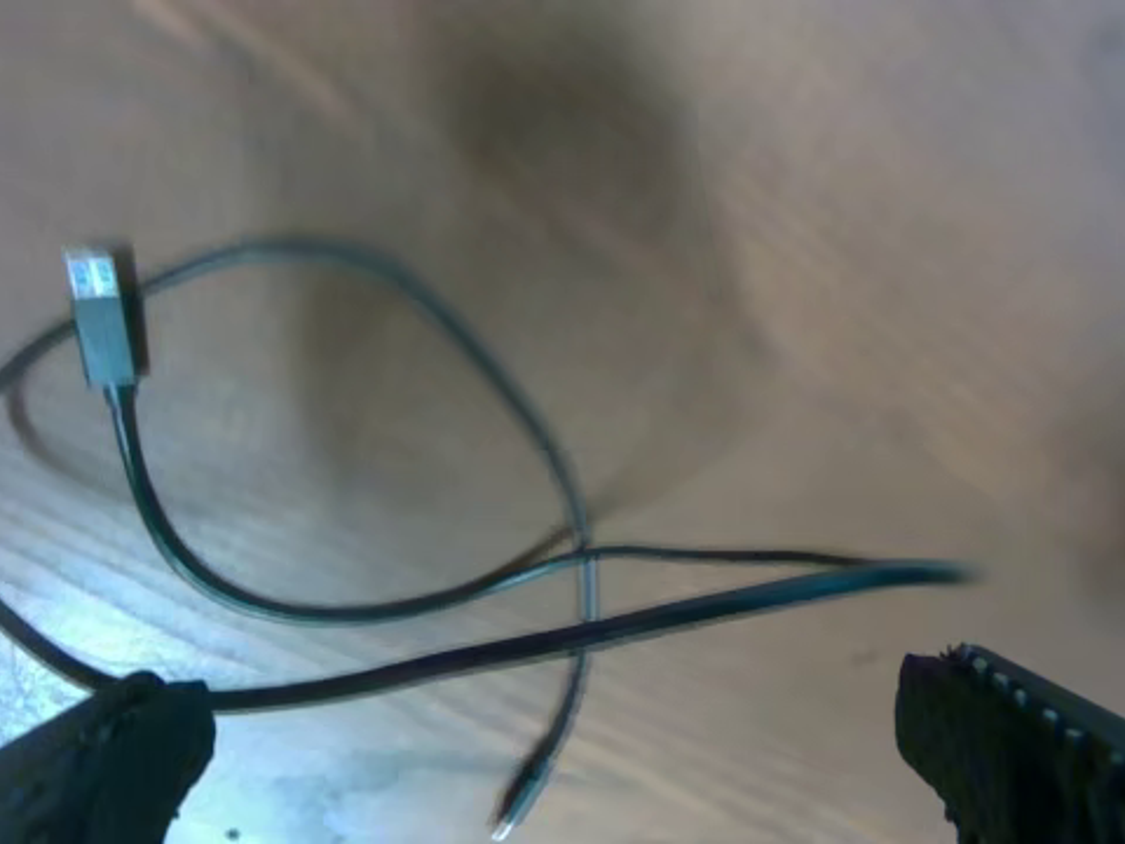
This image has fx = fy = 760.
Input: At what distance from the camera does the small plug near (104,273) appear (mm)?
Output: ~237 mm
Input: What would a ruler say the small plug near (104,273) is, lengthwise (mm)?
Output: ~44 mm
